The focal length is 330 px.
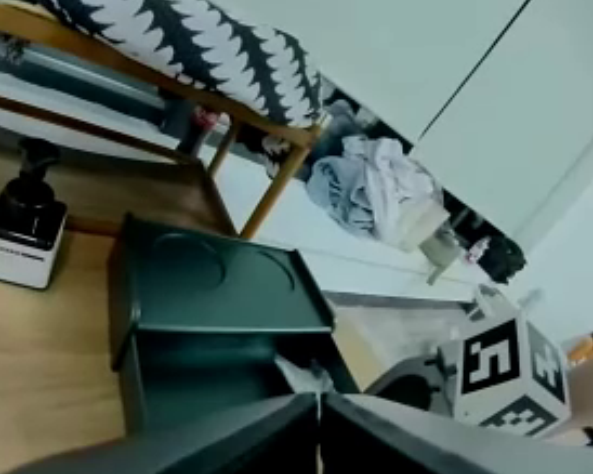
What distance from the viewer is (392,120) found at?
1132mm

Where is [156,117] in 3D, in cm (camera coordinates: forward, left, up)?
(90.2, 41.2, 34.8)

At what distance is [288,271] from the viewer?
0.45 m

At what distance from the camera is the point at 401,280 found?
157.5 cm

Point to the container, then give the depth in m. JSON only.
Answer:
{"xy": [195, 314], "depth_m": 0.305}

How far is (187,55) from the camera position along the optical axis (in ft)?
0.90

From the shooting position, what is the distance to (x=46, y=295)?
0.29 metres

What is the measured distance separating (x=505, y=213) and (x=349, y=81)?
174.8cm

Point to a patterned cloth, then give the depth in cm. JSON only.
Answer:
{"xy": [159, 18], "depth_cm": 24.9}

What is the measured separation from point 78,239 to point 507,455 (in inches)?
17.69

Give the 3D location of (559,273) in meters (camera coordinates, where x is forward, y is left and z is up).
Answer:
(2.773, -2.683, -0.383)

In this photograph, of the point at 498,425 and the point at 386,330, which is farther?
the point at 386,330

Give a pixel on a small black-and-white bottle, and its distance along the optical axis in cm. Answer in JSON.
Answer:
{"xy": [24, 232], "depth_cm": 25.1}

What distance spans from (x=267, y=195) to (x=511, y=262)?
2.30 metres

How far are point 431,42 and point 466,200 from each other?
3.362 ft

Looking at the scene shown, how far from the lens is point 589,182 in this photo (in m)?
1.99

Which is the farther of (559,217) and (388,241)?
(559,217)

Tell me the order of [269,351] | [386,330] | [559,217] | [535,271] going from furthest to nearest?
[535,271] → [559,217] → [386,330] → [269,351]

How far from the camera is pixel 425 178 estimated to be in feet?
3.90

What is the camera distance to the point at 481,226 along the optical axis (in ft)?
7.19
